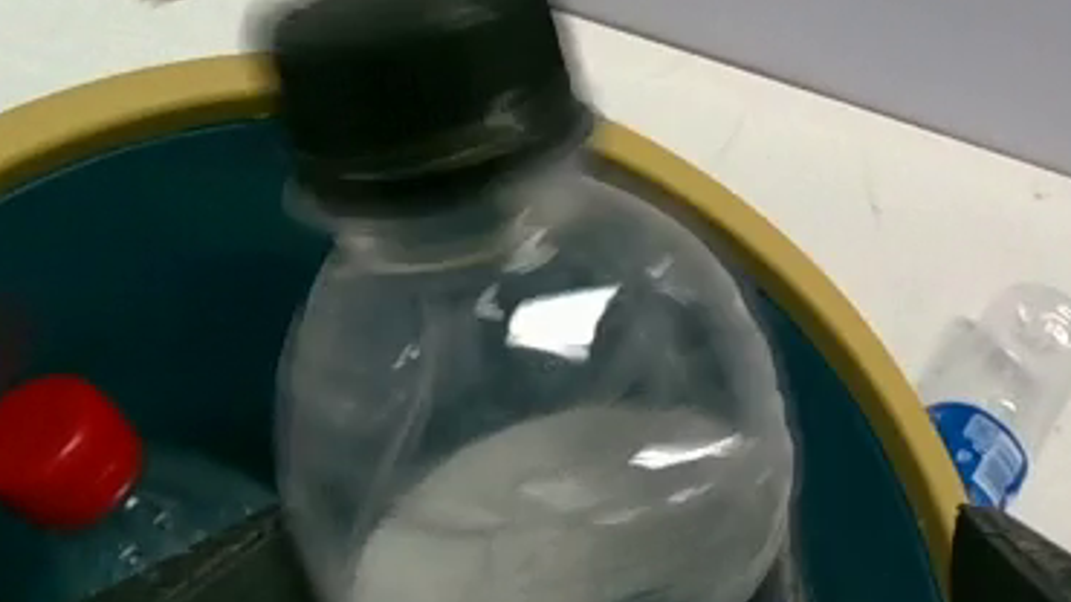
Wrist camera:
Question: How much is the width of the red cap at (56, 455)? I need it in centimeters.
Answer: 3.2 centimeters

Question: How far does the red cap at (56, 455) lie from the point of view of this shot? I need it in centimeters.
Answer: 24.4 centimeters

